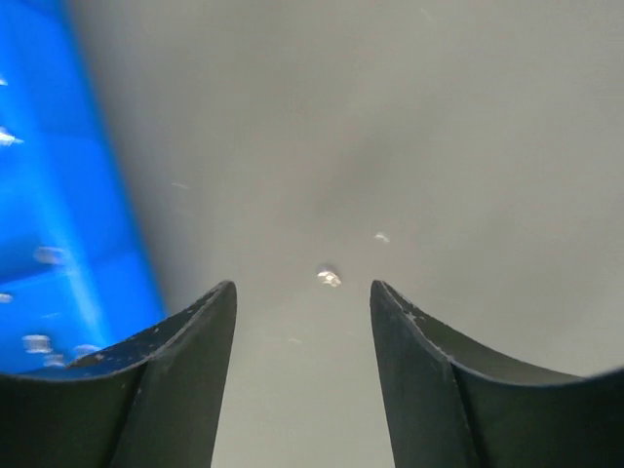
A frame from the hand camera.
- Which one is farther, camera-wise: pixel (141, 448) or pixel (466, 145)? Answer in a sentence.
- Comparing pixel (141, 448) with pixel (466, 145), the object at greater depth is pixel (466, 145).
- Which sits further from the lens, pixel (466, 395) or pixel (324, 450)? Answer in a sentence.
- Checking pixel (324, 450) against pixel (466, 395), the farther from the camera turns out to be pixel (324, 450).
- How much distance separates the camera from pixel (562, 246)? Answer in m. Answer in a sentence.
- In this image, the depth of pixel (562, 246) is roughly 0.285 m.
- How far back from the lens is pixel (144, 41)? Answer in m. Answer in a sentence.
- The camera's distance to pixel (144, 41) comes out to 0.263 m.
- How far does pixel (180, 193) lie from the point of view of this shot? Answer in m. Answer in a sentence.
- The distance between the lens and pixel (180, 193) is 0.282 m.
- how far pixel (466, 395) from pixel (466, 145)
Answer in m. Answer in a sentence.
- The distance of pixel (466, 395) from pixel (466, 145) is about 0.246 m.
